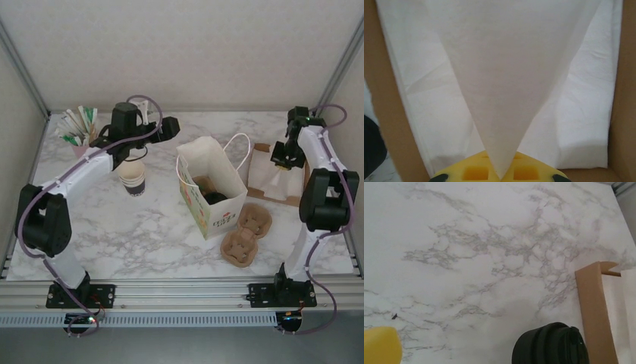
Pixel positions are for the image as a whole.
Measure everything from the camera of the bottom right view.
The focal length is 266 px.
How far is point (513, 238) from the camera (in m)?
0.424
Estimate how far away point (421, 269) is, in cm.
31.5
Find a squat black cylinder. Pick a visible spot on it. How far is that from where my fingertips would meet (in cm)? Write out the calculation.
Where the fingertips would meet: pixel (533, 343), depth ≈ 9.5 cm
Squat black cylinder: pixel (552, 355), depth ≈ 30.4 cm
Ahead = object depth - fingertip depth = 30.4 - 9.5 = 20.9 cm
Right of the fingertips ≈ 2.4 cm
Down from the fingertips ≈ 7.9 cm
Straight-line distance = sqrt(ahead^2 + right^2 + down^2) = sqrt(20.9^2 + 2.4^2 + 7.9^2) = 22.5 cm
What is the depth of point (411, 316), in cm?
28.9
